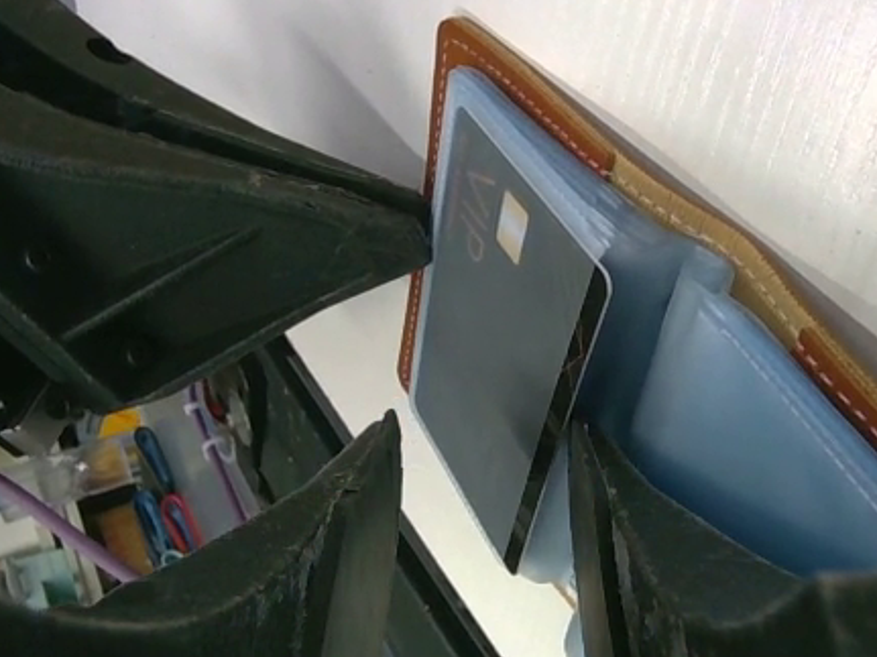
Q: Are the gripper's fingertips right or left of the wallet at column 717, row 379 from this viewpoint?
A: left
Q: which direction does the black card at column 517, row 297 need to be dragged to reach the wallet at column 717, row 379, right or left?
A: right
